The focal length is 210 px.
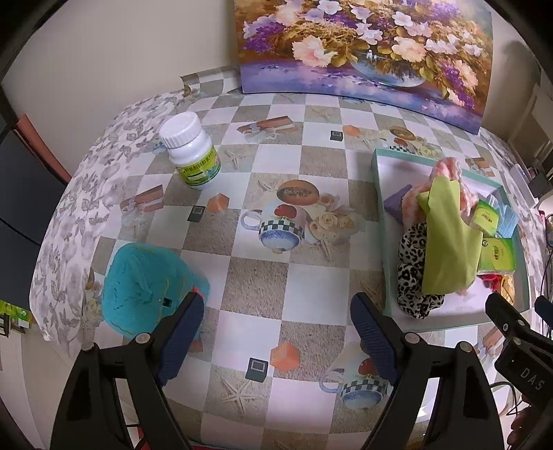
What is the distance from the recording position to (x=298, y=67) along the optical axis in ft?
1.09

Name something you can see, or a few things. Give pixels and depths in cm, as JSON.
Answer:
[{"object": "teal cloth", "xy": [145, 280], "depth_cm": 14.4}, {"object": "white pill bottle", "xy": [192, 152], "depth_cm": 22.1}]

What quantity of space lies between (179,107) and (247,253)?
436 mm

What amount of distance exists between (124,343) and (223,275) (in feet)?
0.57

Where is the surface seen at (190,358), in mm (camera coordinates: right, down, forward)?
(-95, 135, 197)

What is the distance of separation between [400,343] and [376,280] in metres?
0.16

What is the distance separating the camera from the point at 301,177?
0.923 ft

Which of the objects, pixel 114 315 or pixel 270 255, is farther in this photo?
pixel 270 255

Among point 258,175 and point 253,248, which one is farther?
point 258,175

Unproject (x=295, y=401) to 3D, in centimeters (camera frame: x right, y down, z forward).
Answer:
(2.0, 16.8, 17.1)

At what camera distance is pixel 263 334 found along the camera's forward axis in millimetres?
205

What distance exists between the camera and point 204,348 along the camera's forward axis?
0.662 feet

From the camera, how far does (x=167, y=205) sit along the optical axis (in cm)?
28.5

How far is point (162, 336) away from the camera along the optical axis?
0.07 meters

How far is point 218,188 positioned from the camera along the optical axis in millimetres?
287

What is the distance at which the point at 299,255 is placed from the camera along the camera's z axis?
0.24 m

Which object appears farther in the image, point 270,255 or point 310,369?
point 270,255

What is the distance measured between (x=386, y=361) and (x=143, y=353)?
95 millimetres
